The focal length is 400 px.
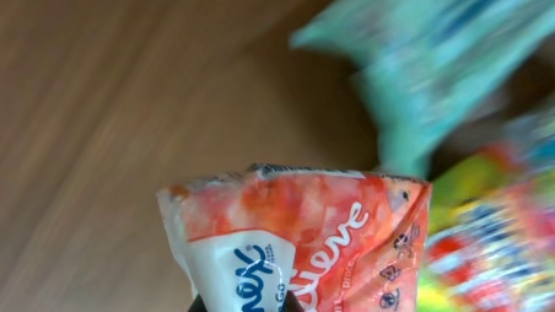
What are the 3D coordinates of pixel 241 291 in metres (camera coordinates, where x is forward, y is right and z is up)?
(0.070, -0.006, -0.024)

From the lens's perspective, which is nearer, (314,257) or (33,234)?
(314,257)

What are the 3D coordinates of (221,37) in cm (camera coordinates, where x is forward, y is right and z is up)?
(18.5, -2.6, 5.5)

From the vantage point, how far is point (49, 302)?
0.554 ft

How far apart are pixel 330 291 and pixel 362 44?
0.388 ft

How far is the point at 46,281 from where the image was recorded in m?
0.169

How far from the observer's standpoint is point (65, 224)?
0.172 m

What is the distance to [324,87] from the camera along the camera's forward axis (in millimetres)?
189

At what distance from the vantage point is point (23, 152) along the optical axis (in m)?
0.171

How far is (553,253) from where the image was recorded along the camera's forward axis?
0.187 meters

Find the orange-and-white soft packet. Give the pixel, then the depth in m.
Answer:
(327, 249), 0.087 m

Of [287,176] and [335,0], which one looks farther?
[335,0]

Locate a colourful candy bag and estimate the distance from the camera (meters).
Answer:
(524, 275), 0.185 meters

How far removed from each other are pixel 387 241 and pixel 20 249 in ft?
0.525

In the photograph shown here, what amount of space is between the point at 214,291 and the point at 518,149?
6.78 inches

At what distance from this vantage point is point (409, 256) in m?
0.098

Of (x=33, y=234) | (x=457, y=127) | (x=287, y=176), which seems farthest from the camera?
(x=457, y=127)

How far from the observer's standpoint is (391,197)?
0.307 feet

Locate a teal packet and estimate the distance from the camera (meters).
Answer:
(450, 28), 0.180 meters

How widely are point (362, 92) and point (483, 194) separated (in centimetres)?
7.0
